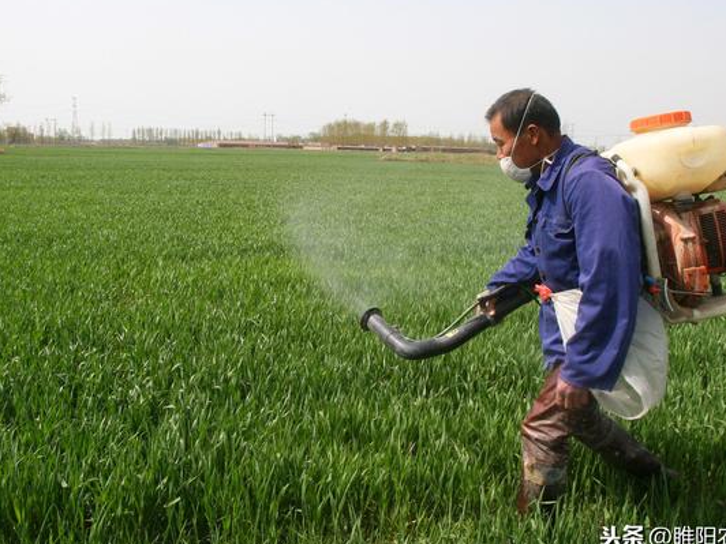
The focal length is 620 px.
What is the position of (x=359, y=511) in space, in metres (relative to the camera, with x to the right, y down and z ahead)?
(-0.01, 0.98, 2.54)

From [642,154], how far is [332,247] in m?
7.00

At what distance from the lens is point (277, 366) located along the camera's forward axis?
3.85 meters

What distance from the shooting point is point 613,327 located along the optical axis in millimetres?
2152

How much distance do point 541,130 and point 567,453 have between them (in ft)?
4.31

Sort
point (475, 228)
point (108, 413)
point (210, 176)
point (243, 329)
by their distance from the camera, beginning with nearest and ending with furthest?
point (108, 413), point (243, 329), point (475, 228), point (210, 176)

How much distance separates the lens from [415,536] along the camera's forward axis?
2.47 metres

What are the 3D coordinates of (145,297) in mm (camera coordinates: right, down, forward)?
(-2010, 239, 5686)

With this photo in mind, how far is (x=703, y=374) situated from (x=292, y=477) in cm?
316

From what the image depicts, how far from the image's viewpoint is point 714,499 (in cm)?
268

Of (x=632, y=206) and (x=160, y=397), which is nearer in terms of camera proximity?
(x=632, y=206)

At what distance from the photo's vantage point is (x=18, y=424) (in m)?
3.02

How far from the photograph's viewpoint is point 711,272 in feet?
7.37

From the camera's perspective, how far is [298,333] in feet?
15.7

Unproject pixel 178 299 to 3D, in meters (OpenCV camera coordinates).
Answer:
(-1.69, 0.25, 5.65)

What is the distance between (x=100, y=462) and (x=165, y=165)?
41333mm

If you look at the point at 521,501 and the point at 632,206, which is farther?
the point at 521,501

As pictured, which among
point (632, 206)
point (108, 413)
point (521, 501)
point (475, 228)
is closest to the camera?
point (632, 206)

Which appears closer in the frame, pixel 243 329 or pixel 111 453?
pixel 111 453

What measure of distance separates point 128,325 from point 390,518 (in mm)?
2869

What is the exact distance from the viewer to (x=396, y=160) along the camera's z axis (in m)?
66.3

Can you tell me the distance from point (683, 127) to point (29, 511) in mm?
2724

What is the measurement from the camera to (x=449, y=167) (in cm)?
5586
